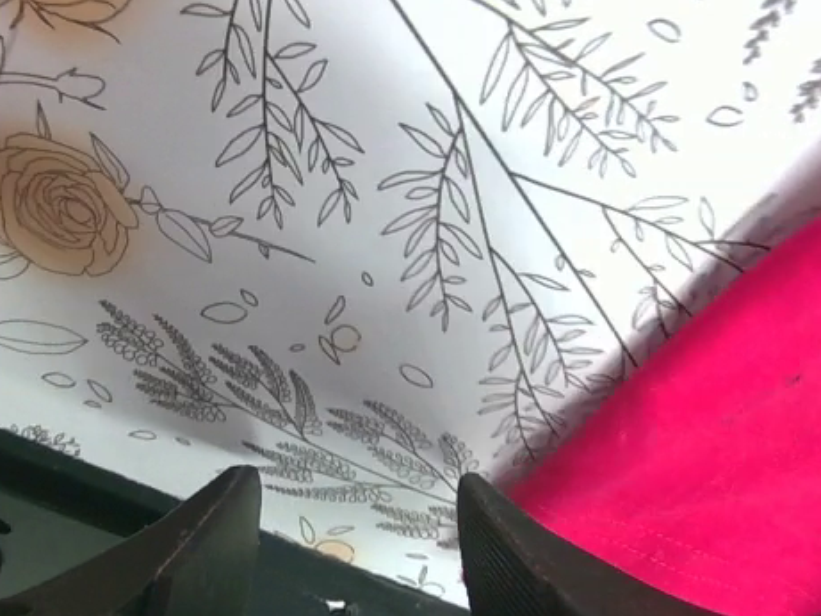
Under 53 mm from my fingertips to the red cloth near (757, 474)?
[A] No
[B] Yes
[A] No
